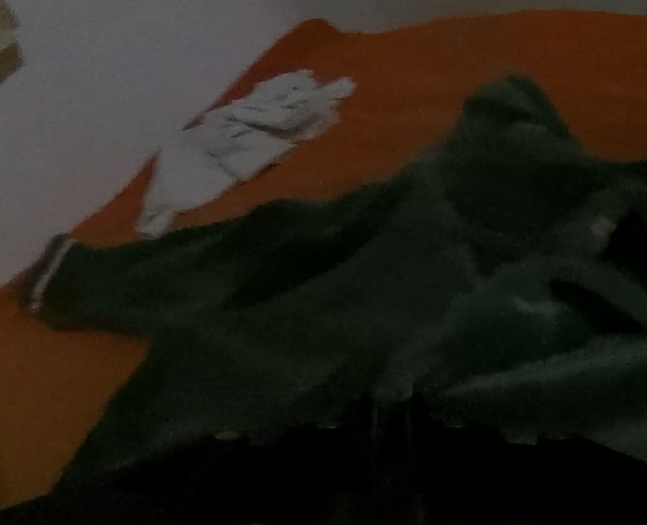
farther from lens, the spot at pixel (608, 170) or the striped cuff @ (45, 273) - the striped cuff @ (45, 273)
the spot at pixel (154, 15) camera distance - 85.8 centimetres
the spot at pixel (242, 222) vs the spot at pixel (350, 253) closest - the spot at pixel (350, 253)
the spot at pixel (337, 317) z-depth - 29.3 centimetres
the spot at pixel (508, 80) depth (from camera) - 31.6 centimetres
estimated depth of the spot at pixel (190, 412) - 29.9 centimetres
